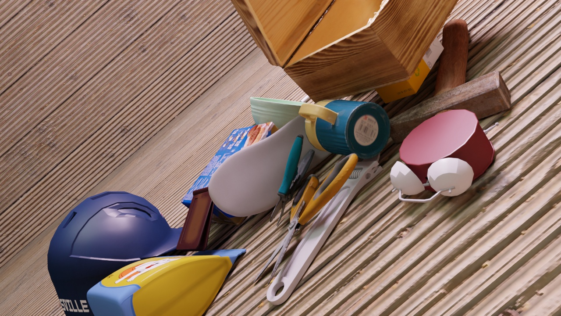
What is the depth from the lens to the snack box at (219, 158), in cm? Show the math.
Opposite edges: (268, 122), (213, 221)
Actual span parallel to the image plane ≈ 22.9 cm
Apparent span = √((268 − 213)² + (221 − 122)²) = 113 px
Focal length ≈ 400 px
Depth = focal length × actual span ÷ apparent span = 400 × 22.9 ÷ 113 = 81.1 cm
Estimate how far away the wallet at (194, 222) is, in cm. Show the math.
Opposite edges: (207, 187), (187, 251)
Actual span parallel to the image plane ≈ 11.8 cm
Apparent span = √((207 − 187)² + (251 − 187)²) = 67 px
Depth = focal length × actual span ÷ apparent span = 400 × 11.8 ÷ 67 = 70.4 cm
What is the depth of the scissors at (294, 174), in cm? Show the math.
Opposite edges: (303, 136), (270, 222)
Actual span parallel to the image plane ≈ 14.6 cm
Apparent span = √((303 − 270)² + (222 − 136)²) = 92 px
Depth = focal length × actual span ÷ apparent span = 400 × 14.6 ÷ 92 = 63.5 cm
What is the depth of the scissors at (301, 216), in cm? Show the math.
Opposite edges: (351, 153), (254, 282)
Actual span parallel to the image plane ≈ 23.0 cm
Apparent span = √((351 − 254)² + (282 − 153)²) = 161 px
Depth = focal length × actual span ÷ apparent span = 400 × 23.0 ÷ 161 = 57.1 cm
